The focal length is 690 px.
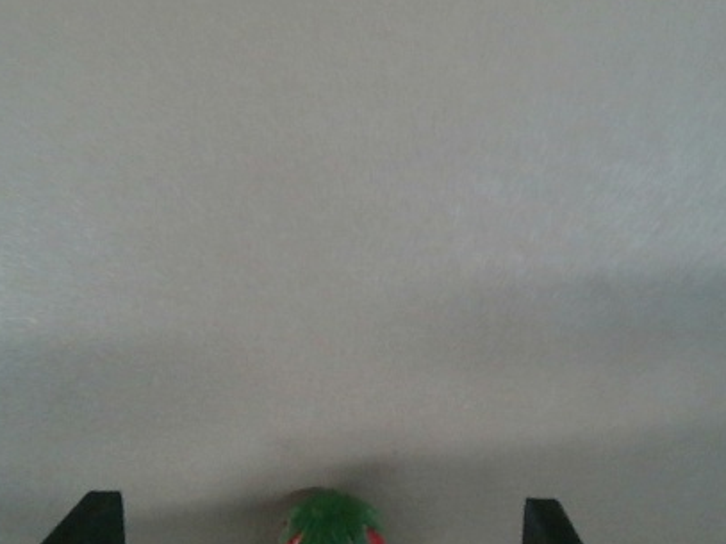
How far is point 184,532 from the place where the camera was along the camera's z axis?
0.218 m

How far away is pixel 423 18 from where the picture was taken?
0.228 m

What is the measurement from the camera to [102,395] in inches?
8.54

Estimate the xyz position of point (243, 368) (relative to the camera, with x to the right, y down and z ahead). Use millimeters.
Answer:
(-38, 31, 221)

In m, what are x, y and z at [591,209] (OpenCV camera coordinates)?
(0.076, -0.021, 0.231)

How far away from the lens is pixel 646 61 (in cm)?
23.4

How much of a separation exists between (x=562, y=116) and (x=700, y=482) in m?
0.132

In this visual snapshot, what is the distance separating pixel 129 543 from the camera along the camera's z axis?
21.7 centimetres

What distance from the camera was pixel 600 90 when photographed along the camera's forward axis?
0.233 meters

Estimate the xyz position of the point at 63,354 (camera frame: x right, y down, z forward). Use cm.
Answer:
(-9.4, 2.6, 21.6)

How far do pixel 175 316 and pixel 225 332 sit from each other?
16 mm

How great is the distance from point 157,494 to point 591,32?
0.683 ft

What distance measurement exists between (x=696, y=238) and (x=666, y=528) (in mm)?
99

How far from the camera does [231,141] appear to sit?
0.222m

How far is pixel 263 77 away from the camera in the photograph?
8.80 inches

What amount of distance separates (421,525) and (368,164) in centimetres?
11.8

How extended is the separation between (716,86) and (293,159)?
0.147 m

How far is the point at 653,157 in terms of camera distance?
233mm
